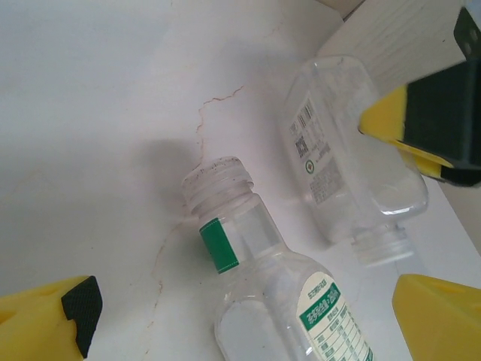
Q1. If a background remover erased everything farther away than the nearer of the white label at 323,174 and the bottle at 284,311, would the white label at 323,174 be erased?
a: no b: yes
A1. b

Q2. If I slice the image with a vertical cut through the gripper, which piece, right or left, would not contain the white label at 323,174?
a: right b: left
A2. b

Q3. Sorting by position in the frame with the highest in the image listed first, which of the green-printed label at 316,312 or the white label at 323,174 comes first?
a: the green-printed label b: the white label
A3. b

